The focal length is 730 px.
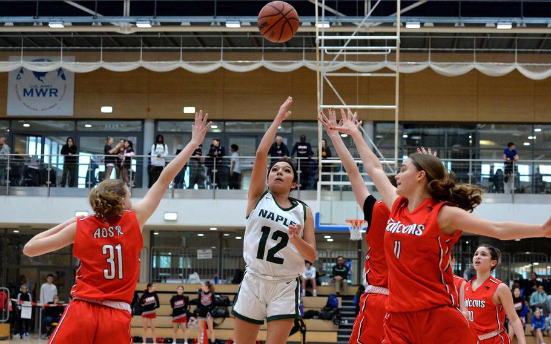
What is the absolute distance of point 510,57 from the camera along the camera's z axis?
77.7ft

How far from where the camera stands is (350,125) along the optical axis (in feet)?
17.8

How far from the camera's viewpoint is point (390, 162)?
722 inches

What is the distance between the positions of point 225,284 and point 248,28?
8021mm

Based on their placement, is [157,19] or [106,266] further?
[157,19]

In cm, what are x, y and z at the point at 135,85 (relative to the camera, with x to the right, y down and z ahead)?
(-484, -301, 2516)

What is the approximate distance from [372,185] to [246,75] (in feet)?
29.7

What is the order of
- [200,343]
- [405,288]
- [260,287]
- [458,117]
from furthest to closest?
[458,117], [200,343], [260,287], [405,288]

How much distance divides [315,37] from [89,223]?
1814 centimetres

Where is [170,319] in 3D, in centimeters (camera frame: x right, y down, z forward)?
(-306, 429, 2111)

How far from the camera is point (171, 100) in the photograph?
82.2 feet

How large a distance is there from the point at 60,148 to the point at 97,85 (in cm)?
254

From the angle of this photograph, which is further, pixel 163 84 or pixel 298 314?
pixel 163 84

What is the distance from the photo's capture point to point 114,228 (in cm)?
455

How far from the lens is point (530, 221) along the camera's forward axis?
20.5 meters

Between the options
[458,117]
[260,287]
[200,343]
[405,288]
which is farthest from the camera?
[458,117]

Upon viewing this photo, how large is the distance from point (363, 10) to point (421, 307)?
56.8 feet

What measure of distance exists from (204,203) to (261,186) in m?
15.4

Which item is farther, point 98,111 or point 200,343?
point 98,111

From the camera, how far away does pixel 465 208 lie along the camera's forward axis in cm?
450

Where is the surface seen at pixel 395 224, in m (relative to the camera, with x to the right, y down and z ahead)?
(0.74, 0.33, 4.46)

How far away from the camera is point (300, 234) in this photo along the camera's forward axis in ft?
19.0

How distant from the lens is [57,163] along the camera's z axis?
21344 mm
